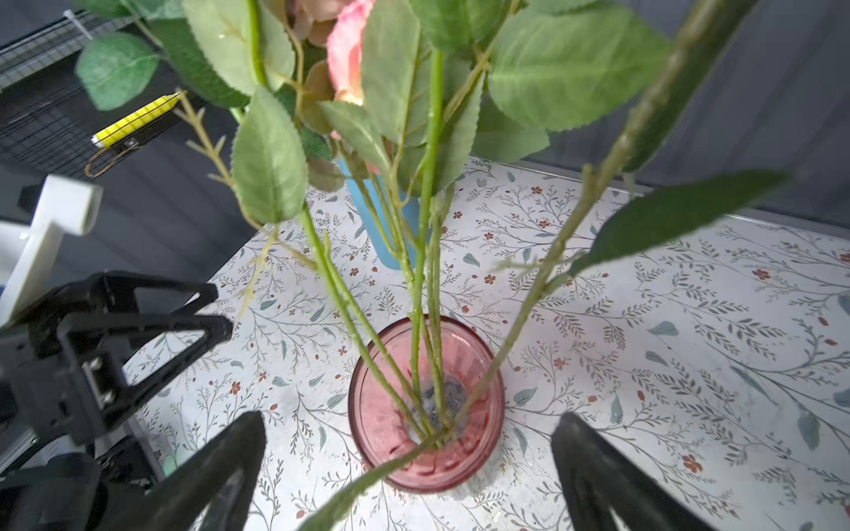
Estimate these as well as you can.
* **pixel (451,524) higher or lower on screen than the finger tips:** lower
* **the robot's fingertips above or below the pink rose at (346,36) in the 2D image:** below
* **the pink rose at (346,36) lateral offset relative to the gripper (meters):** left: 0.022
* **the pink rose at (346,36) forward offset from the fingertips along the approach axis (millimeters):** 78
